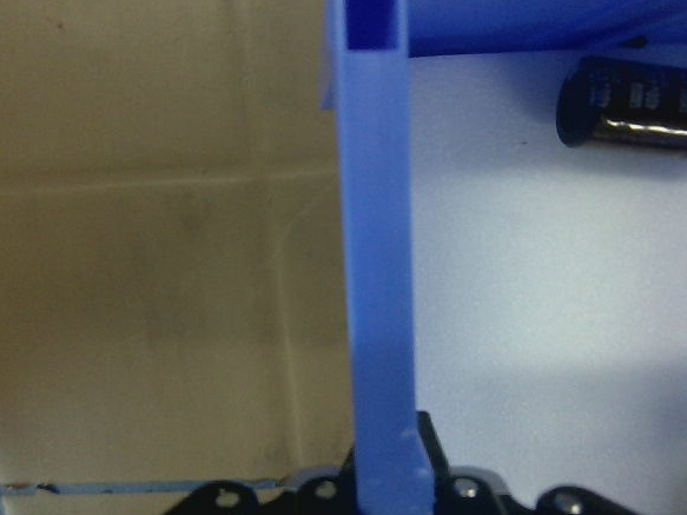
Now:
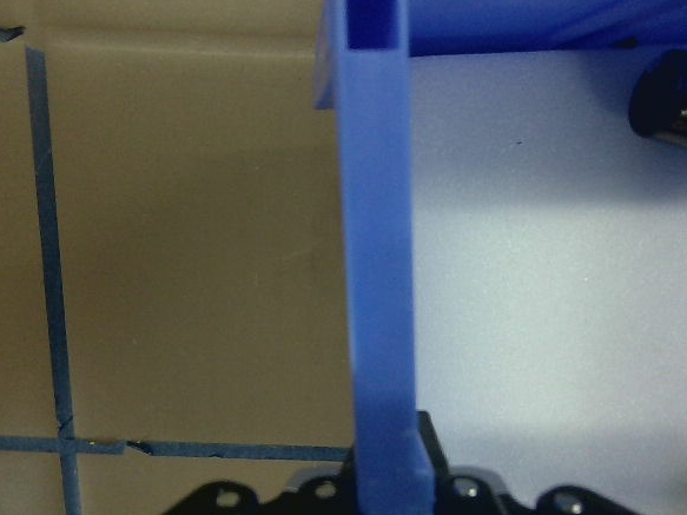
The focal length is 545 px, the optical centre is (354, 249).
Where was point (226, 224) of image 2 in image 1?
[79, 316]
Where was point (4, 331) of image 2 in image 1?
out of view
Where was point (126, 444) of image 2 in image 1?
[38, 488]
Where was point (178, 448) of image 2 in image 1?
[77, 488]
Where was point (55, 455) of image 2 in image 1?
out of view
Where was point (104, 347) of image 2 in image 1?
[5, 416]
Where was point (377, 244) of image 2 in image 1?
moved
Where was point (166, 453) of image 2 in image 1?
[69, 492]
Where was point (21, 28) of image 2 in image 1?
out of view
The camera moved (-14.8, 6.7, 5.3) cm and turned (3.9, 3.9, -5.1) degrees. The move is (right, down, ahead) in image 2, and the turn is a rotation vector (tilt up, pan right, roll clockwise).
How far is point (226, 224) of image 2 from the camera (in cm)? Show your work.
In image 1: (79, 316)
Lens distortion: small
Corrected for the turn = (79, 316) rotated by (-3.9, -3.9, 5.1) degrees = (21, 330)
Disparity in x = 21 - 226 = -205 px
Pixels from centre = 21 - 354 = -333 px
Depth = (focal length × move right - pixels from centre × move ahead) / disparity = (545 × (-14.8) - (-333) × 5.3) / (-205) = (-8066 - (-1764.9)) / (-205) = -6301.1 / (-205) = 30.7 cm
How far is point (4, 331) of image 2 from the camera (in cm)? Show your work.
In image 1: out of view, so can't triangulate
Depth ≈ 31.7 cm
